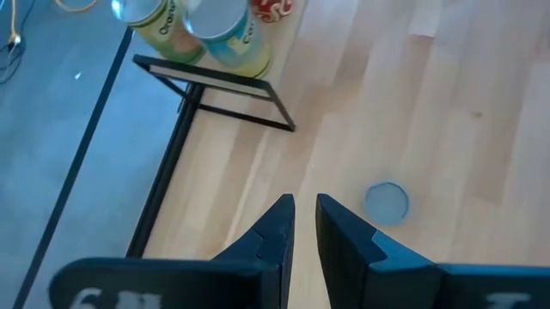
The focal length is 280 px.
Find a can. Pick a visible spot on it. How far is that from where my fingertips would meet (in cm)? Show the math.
Where the fingertips would meet: at (303, 206), depth ≈ 11.0 cm
Can: at (220, 21), depth ≈ 27.7 cm
Forward = object depth − fingertip depth = 27.7 − 11.0 = 16.7 cm
Right of the fingertips ≈ -6.7 cm
Down from the fingertips ≈ -15.5 cm
Total distance = √(forward² + right² + down²) = √(16.7² + (-6.7)² + (-15.5)²) = 23.7 cm
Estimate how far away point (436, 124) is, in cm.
43.5
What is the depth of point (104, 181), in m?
1.57
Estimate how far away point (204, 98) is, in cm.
54.8
